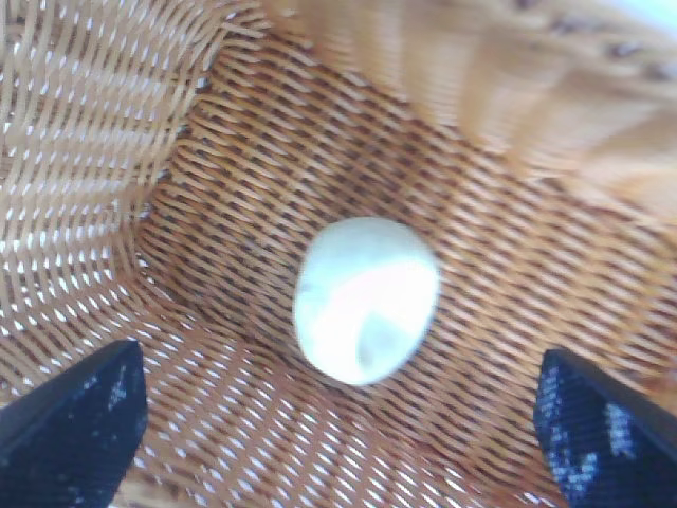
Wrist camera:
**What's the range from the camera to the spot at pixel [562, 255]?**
About 21 cm from the camera.

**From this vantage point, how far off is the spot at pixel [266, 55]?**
22 cm.

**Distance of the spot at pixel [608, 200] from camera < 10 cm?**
no

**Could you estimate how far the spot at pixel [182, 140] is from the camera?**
I'd say 23 cm.

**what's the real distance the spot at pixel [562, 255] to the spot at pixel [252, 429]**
The distance is about 14 cm.

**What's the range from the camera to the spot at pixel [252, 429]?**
Depth: 21 cm.

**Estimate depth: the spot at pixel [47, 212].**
Approximately 20 cm.

